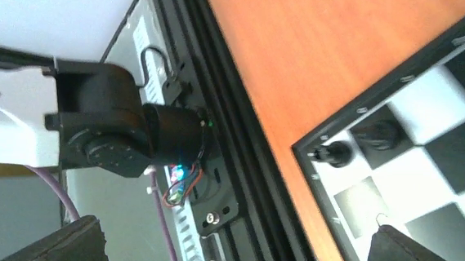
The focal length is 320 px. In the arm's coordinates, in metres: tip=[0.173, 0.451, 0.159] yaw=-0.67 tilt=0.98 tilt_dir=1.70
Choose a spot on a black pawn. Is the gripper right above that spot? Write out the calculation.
Black pawn: at (336, 154)
Spot straight below the gripper: (239, 239)
Gap right in the picture ≈ -0.035 m (measured in the arm's xy plane; from this camera angle, the point appears right of the landing spot)
Gap up in the picture ≈ 0.034 m
Picture right, in the arm's axes = (cos(yaw), sin(yaw)) = (cos(-0.67), sin(-0.67)) = (0.784, -0.621)
Picture up, in the arm's axes = (-sin(yaw), cos(yaw)) = (0.621, 0.784)
Move = gap right · picture right + gap up · picture up = -0.035 · (0.784, -0.621) + 0.034 · (0.621, 0.784) = (-0.006, 0.048) m
Goal = tip + move = (0.173, 0.451) + (-0.006, 0.048) = (0.167, 0.499) m
Length of the move = √((-0.006)² + 0.048²) = 0.048 m
Lined up (within 0.02 m)? 0.048 ≥ 0.02, so no
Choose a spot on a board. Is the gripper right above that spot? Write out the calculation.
Board: at (428, 187)
Spot straight below the gripper: (239, 239)
Gap right in the picture ≈ 0.014 m
Gap up in the picture ≈ 0.015 m
Picture right, in the arm's axes = (cos(yaw), sin(yaw)) = (cos(-0.67), sin(-0.67)) = (0.784, -0.621)
Picture up, in the arm's axes = (-sin(yaw), cos(yaw)) = (0.621, 0.784)
Move = gap right · picture right + gap up · picture up = 0.014 · (0.784, -0.621) + 0.015 · (0.621, 0.784) = (0.020, 0.003) m
Goal = tip + move = (0.173, 0.451) + (0.020, 0.003) = (0.193, 0.454) m
Length of the move = √(0.020² + 0.003²) = 0.02022 m
Lined up (within 0.02 m)? 0.02022 ≥ 0.02, so no
